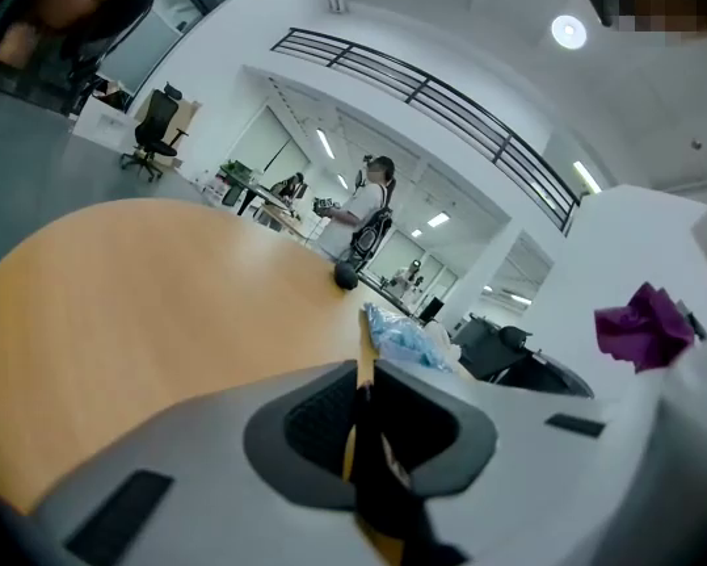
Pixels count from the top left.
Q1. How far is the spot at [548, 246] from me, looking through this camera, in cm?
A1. 195.6 cm.

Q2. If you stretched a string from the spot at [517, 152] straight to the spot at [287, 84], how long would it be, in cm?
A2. Roughly 381.1 cm.

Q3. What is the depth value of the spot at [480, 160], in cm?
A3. The spot at [480, 160] sits about 193.9 cm away.

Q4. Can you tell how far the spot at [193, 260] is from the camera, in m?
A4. Close to 0.223 m.

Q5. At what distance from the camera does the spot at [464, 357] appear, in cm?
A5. Approximately 102.5 cm.

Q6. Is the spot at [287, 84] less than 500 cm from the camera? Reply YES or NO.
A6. YES

